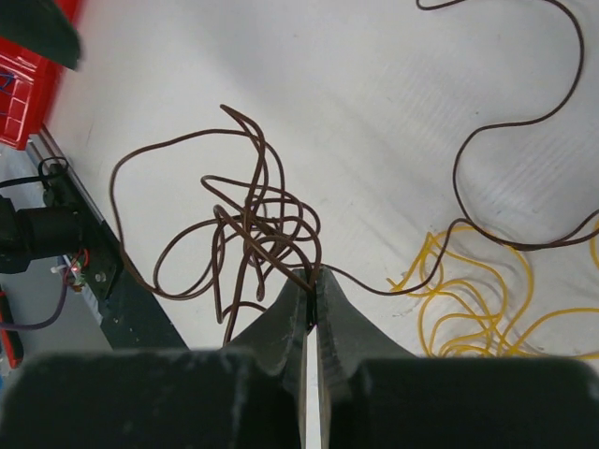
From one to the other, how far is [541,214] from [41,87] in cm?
57.2

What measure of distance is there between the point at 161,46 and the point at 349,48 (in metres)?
0.21

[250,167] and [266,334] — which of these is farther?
[250,167]

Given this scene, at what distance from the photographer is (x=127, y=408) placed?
0.098ft

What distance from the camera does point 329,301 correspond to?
105 mm

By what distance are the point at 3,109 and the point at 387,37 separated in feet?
1.86

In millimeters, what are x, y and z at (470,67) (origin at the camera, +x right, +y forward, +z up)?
(95, 220, 88)

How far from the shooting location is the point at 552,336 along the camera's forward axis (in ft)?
0.69

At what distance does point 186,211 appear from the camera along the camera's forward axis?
0.39 metres

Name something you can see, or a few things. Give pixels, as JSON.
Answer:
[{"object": "orange-yellow cable", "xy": [481, 318]}]

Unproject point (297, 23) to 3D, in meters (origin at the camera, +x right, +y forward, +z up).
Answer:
(-0.002, 0.287, 0.145)

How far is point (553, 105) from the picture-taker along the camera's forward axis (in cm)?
19.8

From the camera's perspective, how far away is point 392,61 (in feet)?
0.81

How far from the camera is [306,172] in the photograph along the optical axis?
11.72 inches

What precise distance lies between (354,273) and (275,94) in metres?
0.15

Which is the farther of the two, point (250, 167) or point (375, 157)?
point (250, 167)

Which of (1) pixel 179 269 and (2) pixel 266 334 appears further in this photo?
(1) pixel 179 269

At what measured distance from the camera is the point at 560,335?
0.678 feet
